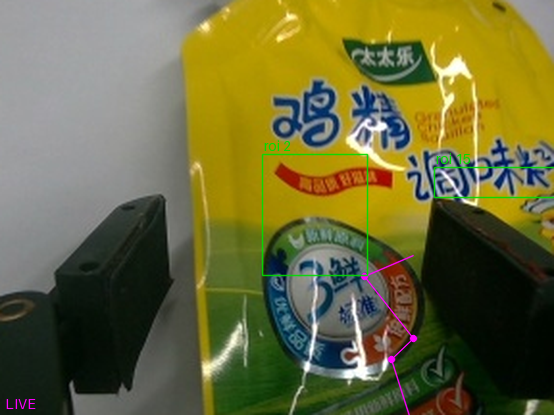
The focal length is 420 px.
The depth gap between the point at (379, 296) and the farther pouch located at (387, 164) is 2.5 centimeters.
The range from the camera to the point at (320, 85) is 13.2 centimeters.
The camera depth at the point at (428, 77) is 15.0 centimeters.
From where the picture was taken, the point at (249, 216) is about 10.6 centimeters away.
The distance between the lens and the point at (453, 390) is 8.7 centimeters.
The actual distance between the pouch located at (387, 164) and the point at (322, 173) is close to 2.3 centimeters.
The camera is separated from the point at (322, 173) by 12.3 centimeters.
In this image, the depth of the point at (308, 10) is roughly 14.1 centimeters.
